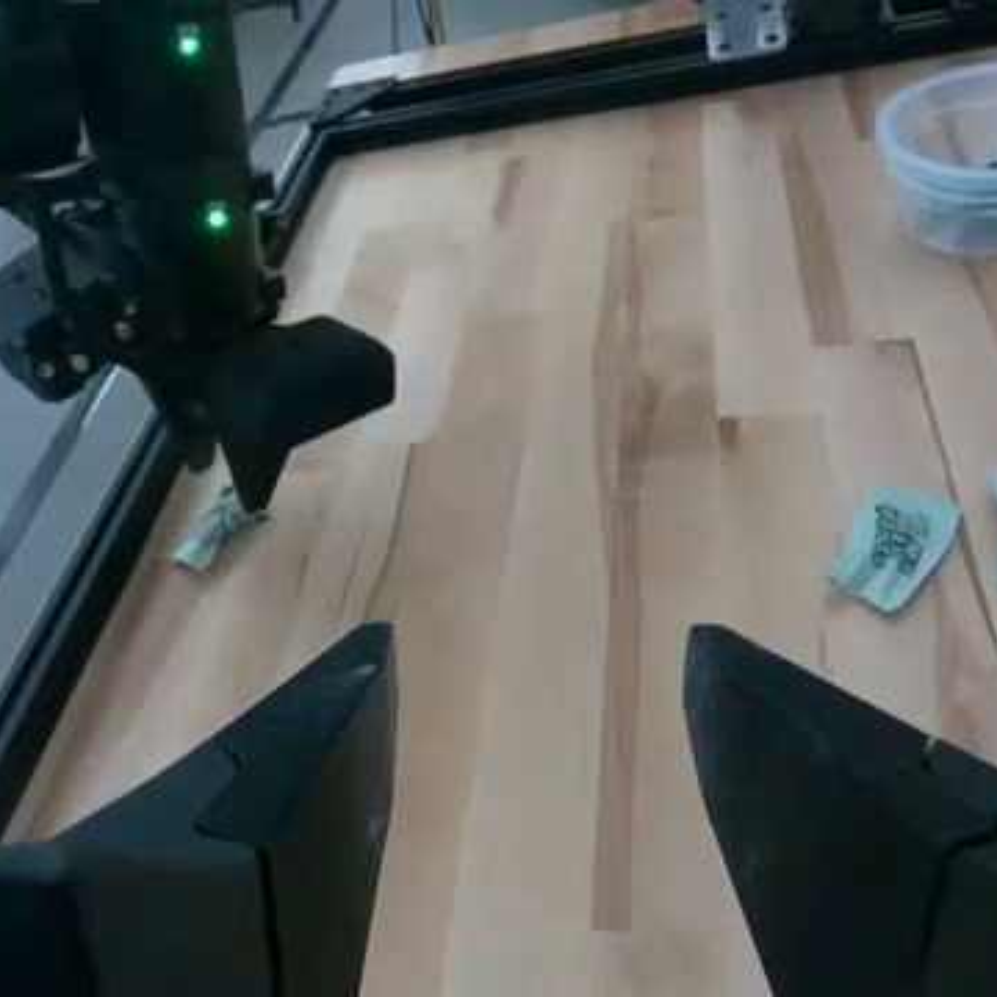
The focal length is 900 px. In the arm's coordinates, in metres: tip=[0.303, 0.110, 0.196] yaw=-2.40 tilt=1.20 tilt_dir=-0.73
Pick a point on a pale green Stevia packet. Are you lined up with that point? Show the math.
Pale green Stevia packet: pixel (906, 522)
Spot straight below the gripper: below the image
Offset right in the image ≈ 0.113 m
Offset up in the image ≈ 0.176 m
Image right, in the arm's axes = (cos(yaw), sin(yaw)) = (cos(-2.40), sin(-2.40)) = (-0.737, -0.675)
Image up, in the arm's axes = (-sin(yaw), cos(yaw)) = (0.675, -0.737)
Move = offset right × image right + offset up × image up = 0.113 × (-0.737, -0.675) + 0.176 × (0.675, -0.737) = (0.036, -0.206) m
Goal = tip + move = (0.303, 0.110) + (0.036, -0.206) = (0.339, -0.096) m
Length of the move = √(0.036² + (-0.206)²) = 0.209 m
Lined up (within 0.02 m)? 0.209 ≥ 0.02, so no
